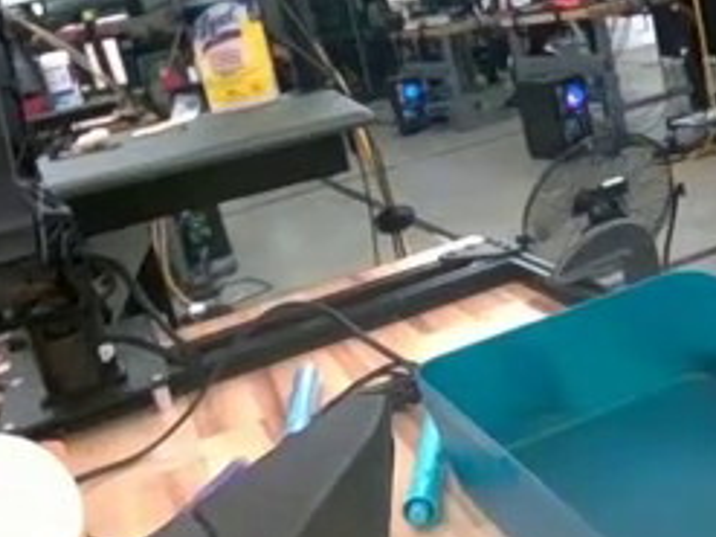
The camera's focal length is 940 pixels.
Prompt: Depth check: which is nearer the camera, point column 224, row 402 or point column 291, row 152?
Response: Point column 224, row 402.

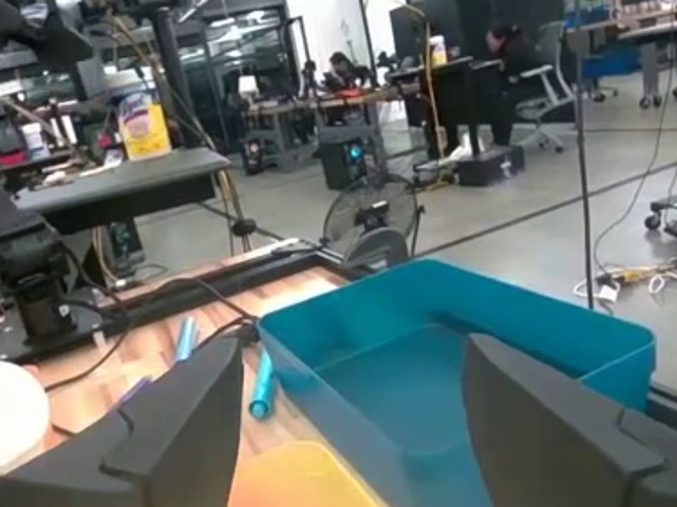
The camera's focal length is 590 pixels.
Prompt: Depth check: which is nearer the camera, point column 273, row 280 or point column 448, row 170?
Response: Point column 273, row 280.

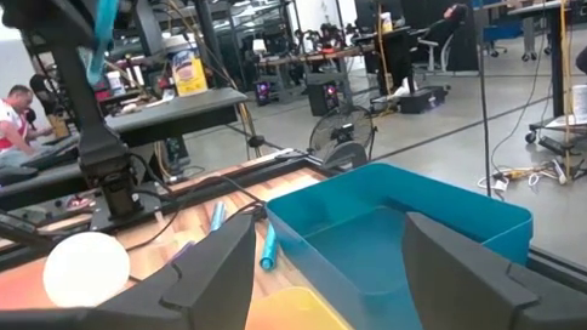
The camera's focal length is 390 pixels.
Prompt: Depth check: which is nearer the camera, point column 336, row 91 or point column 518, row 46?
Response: Point column 336, row 91.

